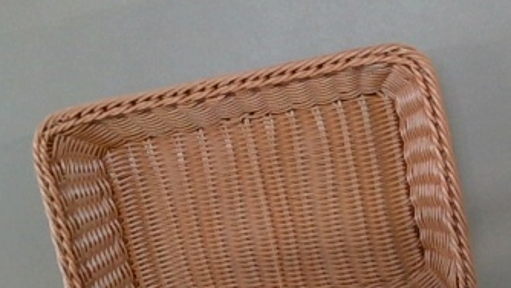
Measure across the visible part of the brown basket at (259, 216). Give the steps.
True span ≈ 33.9 cm
Edge pixels: (59, 258), (456, 178)
Span in the image = √((456 − 59)² + (258 − 178)²) = 405 px
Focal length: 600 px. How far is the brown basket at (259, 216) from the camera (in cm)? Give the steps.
Distance from the camera = focal length × true span ÷ span in the image = 600 × 33.9 ÷ 405 = 50.2 cm
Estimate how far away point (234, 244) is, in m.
0.552
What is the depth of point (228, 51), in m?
0.540
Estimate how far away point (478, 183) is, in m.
0.544
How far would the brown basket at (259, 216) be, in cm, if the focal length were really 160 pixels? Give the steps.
Distance from the camera = focal length × true span ÷ span in the image = 160 × 33.9 ÷ 405 = 13.4 cm
